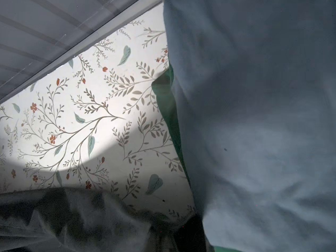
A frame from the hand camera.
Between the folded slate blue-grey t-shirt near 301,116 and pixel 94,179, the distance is 263 mm.
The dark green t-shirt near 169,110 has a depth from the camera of 203 mm.
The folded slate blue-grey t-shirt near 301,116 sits 133 mm from the camera.
